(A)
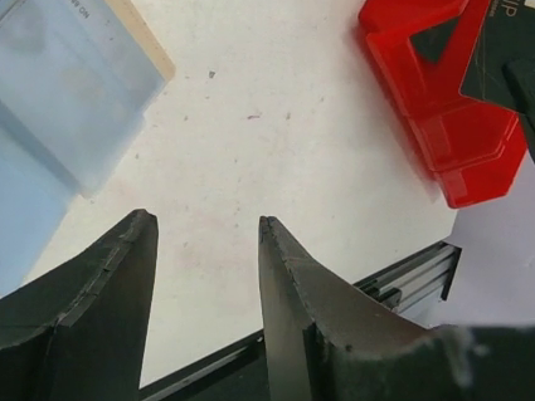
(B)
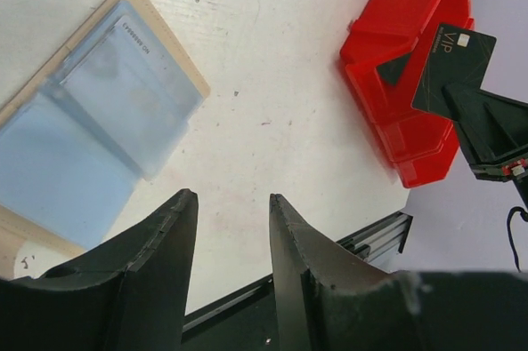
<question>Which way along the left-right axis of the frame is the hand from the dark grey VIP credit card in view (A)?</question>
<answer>left</answer>
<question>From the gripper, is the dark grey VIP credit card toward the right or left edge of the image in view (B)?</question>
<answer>right</answer>
